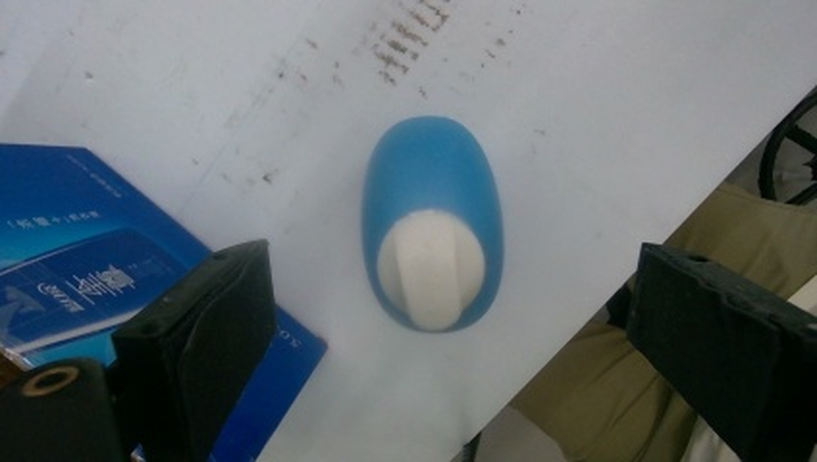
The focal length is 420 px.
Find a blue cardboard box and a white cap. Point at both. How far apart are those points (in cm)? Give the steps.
Blue cardboard box: pixel (97, 251), depth: about 24.3 cm
White cap: pixel (430, 256), depth: about 12.0 cm
Offset in the image plane: about 18.9 cm
Depth offset = 24.3 - 12.0 = 12.3 cm
Straight-line distance = sqrt(offset in the image plane^2 + depth offset^2) = sqrt(18.9^2 + 12.3^2) = 22.5 cm
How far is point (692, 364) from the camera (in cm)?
7.7
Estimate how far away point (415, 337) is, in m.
0.331
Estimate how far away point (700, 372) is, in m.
0.076
